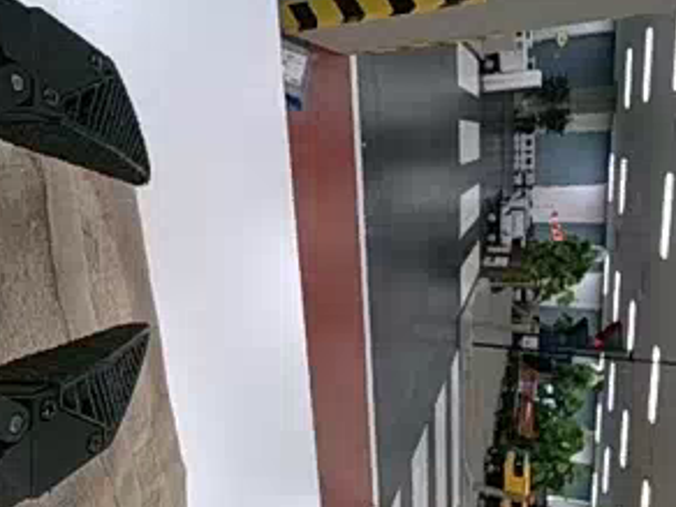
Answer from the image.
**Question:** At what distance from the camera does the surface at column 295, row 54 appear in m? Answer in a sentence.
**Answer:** The photo places the surface at column 295, row 54 at a depth of 1.9 meters.

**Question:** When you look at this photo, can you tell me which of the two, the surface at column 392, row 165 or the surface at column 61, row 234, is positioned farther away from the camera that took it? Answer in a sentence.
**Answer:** Depth comparison of the surface at column 392, row 165 and the surface at column 61, row 234: the farther is the surface at column 392, row 165.

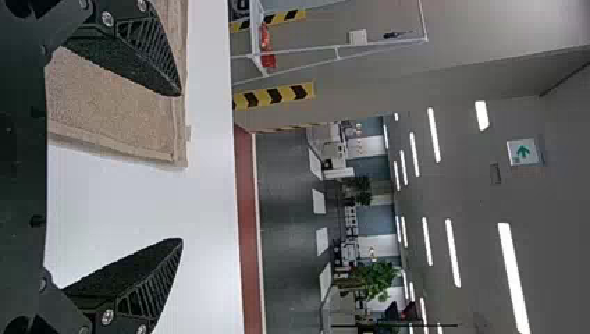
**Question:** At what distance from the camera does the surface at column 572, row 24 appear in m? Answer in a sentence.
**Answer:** The photo places the surface at column 572, row 24 at a depth of 1.9 meters.

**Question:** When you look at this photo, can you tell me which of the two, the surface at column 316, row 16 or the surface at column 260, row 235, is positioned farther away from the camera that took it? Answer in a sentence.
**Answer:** Depth comparison of the surface at column 316, row 16 and the surface at column 260, row 235: the farther is the surface at column 260, row 235.

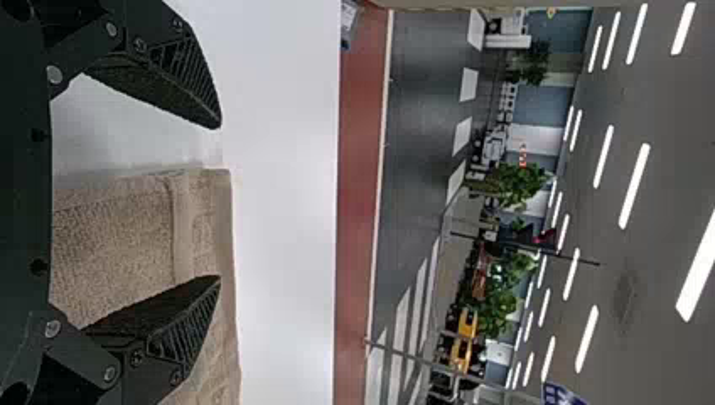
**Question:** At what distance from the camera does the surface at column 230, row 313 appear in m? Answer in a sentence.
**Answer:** The photo places the surface at column 230, row 313 at a depth of 0.3 meters.

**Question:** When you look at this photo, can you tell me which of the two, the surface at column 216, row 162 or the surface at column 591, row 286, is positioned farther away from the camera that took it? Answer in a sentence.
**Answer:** Depth comparison of the surface at column 216, row 162 and the surface at column 591, row 286: the farther is the surface at column 591, row 286.

